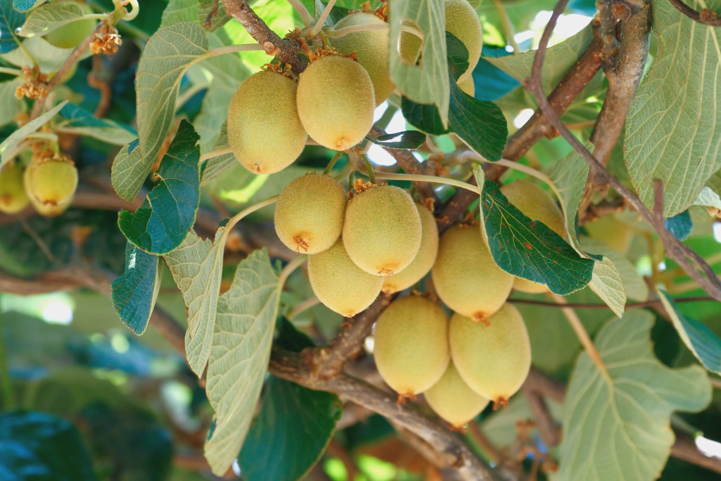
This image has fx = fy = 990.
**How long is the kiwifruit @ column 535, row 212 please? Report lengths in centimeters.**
6.7

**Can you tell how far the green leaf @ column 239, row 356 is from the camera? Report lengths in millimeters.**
607

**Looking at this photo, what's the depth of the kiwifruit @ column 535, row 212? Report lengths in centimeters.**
60.2

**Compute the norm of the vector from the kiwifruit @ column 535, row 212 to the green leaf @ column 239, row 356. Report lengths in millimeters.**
201

